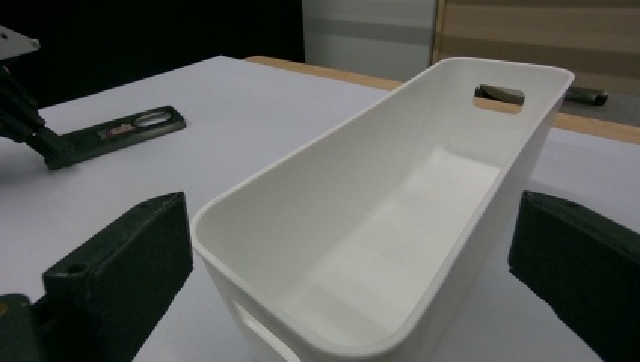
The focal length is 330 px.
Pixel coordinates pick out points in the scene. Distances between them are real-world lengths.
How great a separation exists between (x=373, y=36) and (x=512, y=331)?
1.599 m

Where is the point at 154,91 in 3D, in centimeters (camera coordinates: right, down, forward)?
(-29.2, -16.2, 58.0)

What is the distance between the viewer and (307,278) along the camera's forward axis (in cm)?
22.0

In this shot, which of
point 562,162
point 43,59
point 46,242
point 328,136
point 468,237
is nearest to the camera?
point 468,237

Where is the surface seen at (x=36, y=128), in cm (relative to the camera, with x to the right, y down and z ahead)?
(-30.2, -5.7, 34.9)

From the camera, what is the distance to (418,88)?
0.862ft

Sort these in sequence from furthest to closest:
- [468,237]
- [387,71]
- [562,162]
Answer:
[387,71]
[562,162]
[468,237]

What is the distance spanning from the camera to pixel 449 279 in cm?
11.5

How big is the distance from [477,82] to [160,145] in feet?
1.166

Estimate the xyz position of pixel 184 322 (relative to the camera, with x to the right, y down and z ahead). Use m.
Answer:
(-0.082, 0.086, 0.200)

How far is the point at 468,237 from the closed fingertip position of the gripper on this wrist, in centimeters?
4.8

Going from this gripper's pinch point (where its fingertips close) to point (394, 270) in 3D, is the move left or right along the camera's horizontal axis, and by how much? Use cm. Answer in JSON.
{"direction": "right", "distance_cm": 4.2}

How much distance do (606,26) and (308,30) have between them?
1.256m

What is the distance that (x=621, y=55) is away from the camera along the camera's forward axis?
1.064 m

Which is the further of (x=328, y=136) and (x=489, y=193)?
(x=328, y=136)

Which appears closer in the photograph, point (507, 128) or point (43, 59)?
point (507, 128)

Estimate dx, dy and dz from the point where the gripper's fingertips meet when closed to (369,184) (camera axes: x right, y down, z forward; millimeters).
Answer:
(29, -6, 137)

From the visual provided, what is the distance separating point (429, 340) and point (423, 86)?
0.199 m

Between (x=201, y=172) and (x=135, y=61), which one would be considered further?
(x=135, y=61)

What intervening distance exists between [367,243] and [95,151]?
1.123 ft

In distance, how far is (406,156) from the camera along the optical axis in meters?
0.287

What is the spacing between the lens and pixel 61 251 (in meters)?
0.261

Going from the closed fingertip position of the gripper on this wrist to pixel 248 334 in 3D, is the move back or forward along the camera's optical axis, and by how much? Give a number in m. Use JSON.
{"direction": "forward", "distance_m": 0.039}

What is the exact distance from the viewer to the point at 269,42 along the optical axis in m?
1.587

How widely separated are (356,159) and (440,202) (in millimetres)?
96

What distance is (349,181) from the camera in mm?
226

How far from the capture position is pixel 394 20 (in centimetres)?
147.1
